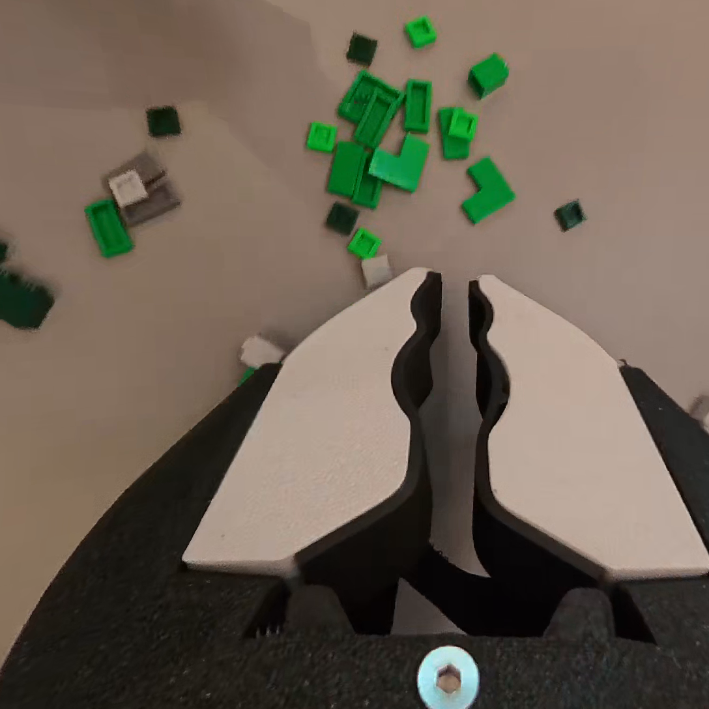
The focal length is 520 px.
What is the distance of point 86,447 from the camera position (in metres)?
0.173

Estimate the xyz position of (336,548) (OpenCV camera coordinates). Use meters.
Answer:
(-0.001, 0.023, 0.068)

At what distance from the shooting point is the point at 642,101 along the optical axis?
0.512ft

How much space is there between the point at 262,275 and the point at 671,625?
14.0cm

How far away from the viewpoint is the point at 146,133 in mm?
170

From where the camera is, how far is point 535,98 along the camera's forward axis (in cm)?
15.9

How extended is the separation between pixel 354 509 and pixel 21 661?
36 millimetres

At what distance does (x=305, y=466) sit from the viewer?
7.9cm

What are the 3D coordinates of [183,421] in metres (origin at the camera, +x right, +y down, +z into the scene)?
(-0.047, 0.019, 0.171)

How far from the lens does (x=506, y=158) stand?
0.161m

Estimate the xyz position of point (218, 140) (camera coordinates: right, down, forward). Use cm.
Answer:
(-3.9, -6.7, 16.8)

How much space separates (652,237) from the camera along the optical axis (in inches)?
6.18

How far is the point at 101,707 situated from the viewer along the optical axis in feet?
0.194

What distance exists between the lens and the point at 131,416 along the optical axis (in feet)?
0.565
